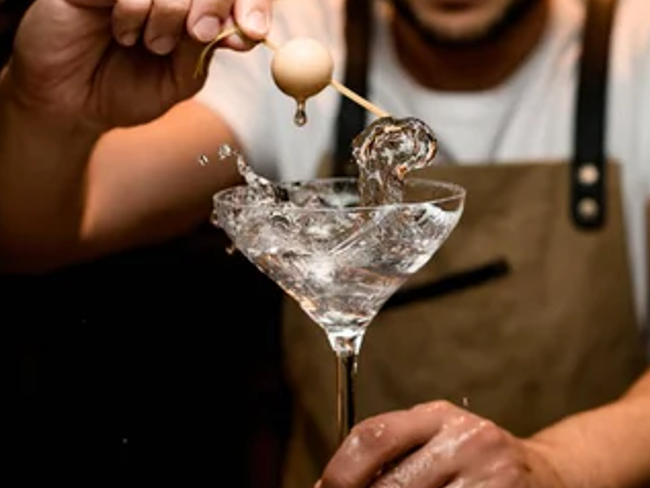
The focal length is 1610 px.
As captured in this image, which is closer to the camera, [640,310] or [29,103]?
[29,103]

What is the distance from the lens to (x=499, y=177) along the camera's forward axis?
1.97 m

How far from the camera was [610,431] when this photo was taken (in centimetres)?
150

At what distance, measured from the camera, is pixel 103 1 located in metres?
1.38

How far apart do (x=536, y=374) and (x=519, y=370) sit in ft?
0.07

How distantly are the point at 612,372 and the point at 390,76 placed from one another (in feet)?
1.53

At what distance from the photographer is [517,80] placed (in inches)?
79.8

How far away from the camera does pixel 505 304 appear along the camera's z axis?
1962 millimetres

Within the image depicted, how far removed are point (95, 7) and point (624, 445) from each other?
2.05 feet

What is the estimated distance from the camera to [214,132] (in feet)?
6.30

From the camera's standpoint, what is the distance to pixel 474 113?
202 centimetres

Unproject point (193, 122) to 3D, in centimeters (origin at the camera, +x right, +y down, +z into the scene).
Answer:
(-15, -14, 190)

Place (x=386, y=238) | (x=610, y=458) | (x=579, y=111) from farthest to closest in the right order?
1. (x=579, y=111)
2. (x=610, y=458)
3. (x=386, y=238)

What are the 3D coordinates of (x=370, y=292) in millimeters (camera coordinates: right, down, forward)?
(35, 38, 1260)

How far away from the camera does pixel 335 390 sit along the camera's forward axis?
6.31ft

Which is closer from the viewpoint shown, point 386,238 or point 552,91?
point 386,238

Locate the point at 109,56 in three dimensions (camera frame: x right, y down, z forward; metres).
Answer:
(-0.20, -0.17, 1.48)

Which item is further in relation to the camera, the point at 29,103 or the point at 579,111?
the point at 579,111

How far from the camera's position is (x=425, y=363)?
77.2 inches

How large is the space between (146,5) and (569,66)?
2.93ft

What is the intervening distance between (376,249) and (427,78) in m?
0.85

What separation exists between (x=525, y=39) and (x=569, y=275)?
0.31m

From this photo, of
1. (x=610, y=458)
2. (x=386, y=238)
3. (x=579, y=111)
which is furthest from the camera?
(x=579, y=111)
